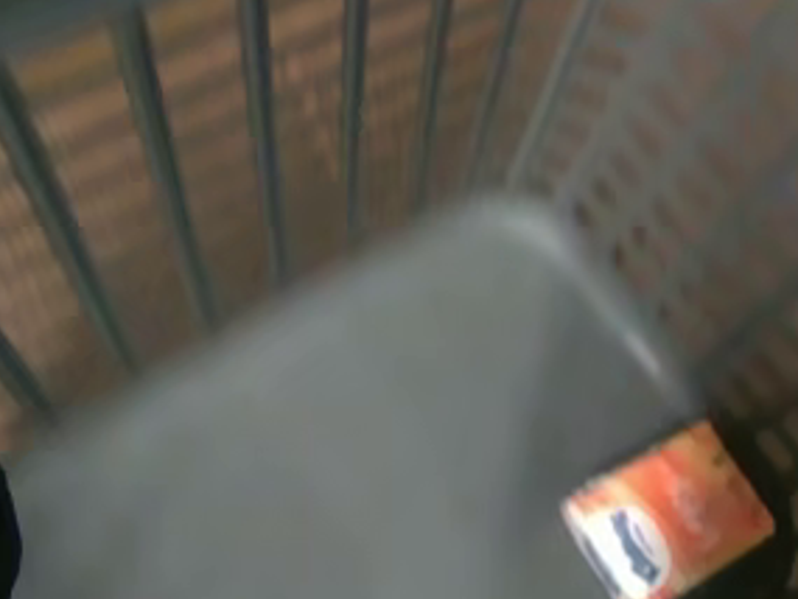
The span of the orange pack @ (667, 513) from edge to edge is 8.1 cm.
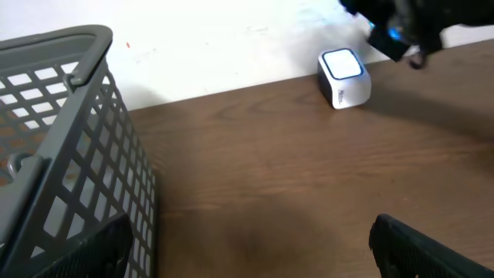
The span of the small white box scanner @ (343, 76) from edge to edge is 10.8 cm.
